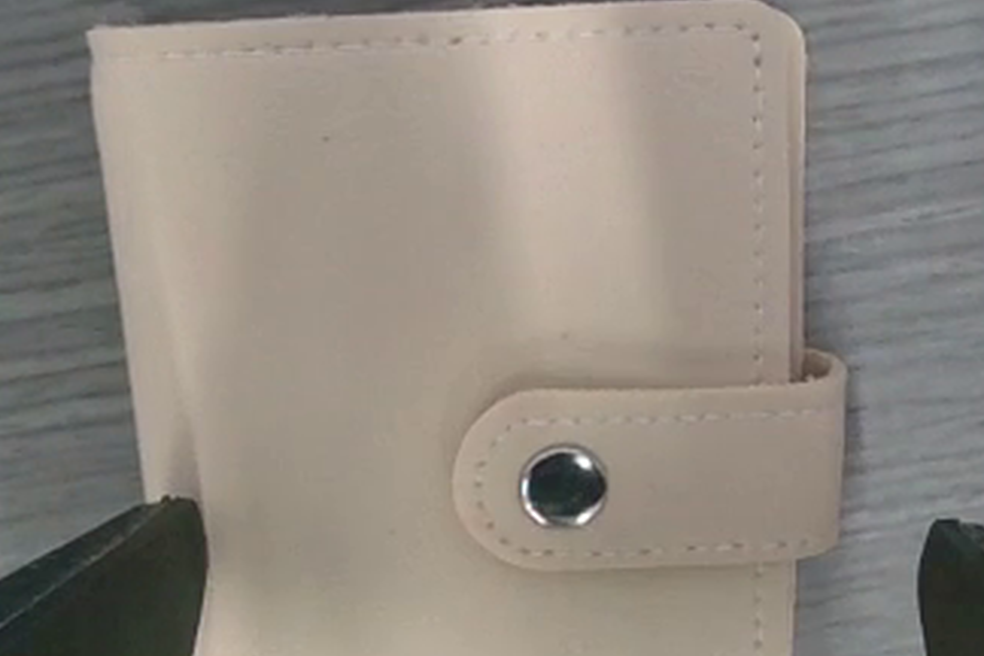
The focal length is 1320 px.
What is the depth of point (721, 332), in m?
0.15
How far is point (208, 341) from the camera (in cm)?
14.4
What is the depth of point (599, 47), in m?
0.14
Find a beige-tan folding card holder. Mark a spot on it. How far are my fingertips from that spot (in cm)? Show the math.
Where the fingertips would meet: at (548, 539), depth ≈ 14.9 cm
Beige-tan folding card holder: at (490, 408), depth ≈ 14.7 cm
Forward = object depth − fingertip depth = 14.7 − 14.9 = -0.2 cm
Right of the fingertips ≈ -0.6 cm
Down from the fingertips ≈ -1.5 cm
Distance = √(forward² + right² + down²) = √((-0.2)² + (-0.6)² + (-1.5)²) = 1.6 cm
